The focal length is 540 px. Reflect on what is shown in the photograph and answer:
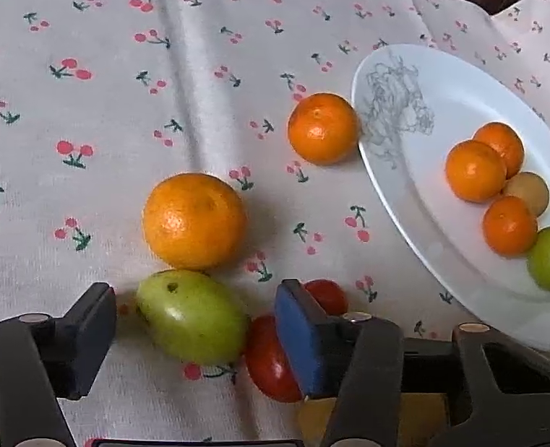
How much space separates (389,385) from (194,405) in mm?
92

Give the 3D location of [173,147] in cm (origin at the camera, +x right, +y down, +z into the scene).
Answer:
(-4.0, -3.0, 20.9)

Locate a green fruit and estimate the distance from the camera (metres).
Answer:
(192, 316), 0.152 metres

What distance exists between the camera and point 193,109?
22.5cm

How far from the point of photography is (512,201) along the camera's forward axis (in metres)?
0.249

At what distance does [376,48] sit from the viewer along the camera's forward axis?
1.050ft

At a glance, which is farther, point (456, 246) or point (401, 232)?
point (456, 246)

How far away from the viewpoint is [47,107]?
0.629 feet

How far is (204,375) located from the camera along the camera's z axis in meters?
0.165

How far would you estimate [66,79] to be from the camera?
20.3cm

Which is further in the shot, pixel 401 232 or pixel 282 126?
pixel 282 126

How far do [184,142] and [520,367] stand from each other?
160 millimetres

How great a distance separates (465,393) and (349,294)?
0.417ft

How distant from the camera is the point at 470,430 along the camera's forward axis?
0.225ft

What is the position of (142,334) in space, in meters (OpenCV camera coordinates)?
(-0.041, 0.035, 0.163)

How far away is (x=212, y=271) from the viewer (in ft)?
0.610

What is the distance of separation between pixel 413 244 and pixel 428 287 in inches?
1.02
